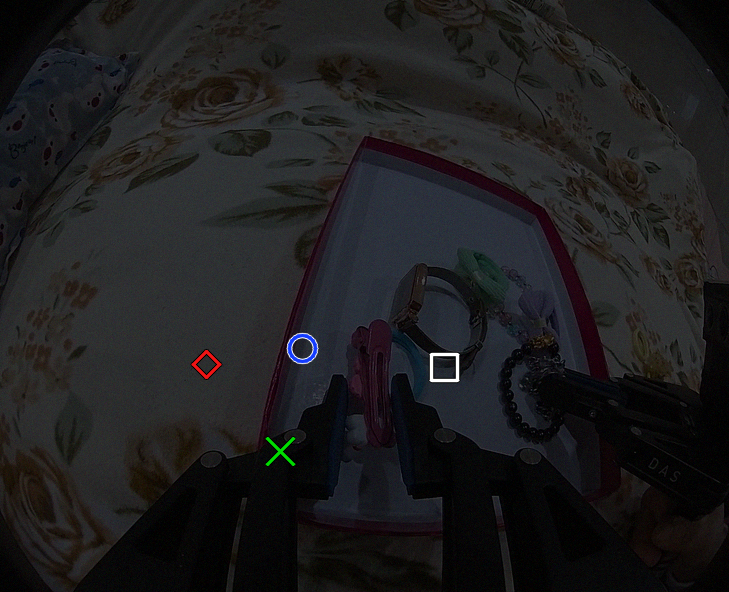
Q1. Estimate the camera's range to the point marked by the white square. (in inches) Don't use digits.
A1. Six inches

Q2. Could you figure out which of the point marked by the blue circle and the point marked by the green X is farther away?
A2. The point marked by the blue circle

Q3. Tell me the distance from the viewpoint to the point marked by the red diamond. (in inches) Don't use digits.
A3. Five inches

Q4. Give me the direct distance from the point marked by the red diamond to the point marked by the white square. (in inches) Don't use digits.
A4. Five inches

